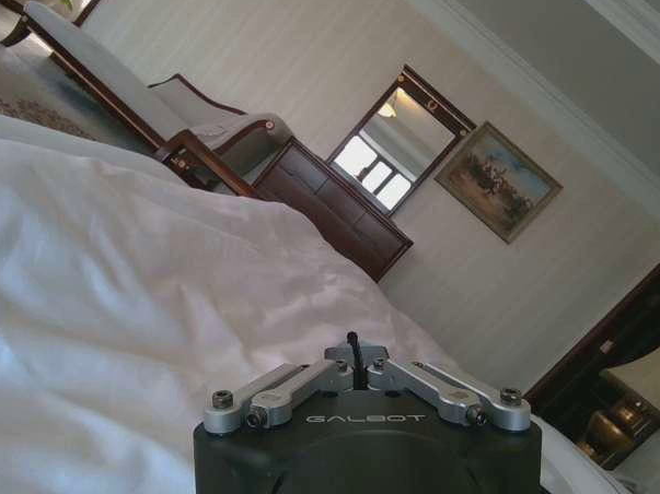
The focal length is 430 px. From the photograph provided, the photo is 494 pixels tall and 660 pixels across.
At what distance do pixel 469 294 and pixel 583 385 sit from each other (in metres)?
1.091

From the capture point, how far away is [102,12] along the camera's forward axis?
3.540 meters

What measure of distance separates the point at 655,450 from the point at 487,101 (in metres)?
2.537

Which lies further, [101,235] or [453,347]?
[453,347]

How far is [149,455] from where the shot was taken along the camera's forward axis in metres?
0.215

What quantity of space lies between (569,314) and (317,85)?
272.2 centimetres

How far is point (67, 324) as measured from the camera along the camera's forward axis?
0.854 ft

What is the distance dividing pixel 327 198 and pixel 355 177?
1.664ft

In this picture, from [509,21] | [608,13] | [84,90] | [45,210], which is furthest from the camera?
[84,90]

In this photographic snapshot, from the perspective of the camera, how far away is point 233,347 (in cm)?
38.7

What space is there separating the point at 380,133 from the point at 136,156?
94.60 inches

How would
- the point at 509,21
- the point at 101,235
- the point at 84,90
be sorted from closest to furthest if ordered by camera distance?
the point at 101,235
the point at 509,21
the point at 84,90

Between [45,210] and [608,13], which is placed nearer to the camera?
[45,210]

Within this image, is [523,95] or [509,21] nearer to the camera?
[509,21]

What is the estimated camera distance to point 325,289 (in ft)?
3.021

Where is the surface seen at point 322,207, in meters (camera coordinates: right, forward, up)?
(-0.054, 3.085, 0.283)

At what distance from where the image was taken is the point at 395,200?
11.388 ft

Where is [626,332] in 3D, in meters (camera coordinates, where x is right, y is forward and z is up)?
(2.264, 3.261, -0.656)

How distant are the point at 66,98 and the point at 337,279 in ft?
9.093

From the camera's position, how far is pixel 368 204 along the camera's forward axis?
3.057 m

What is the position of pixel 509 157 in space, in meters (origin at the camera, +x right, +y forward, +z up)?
(1.410, 3.396, 0.701)

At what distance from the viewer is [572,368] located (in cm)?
333.8

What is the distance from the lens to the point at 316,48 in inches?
135.79
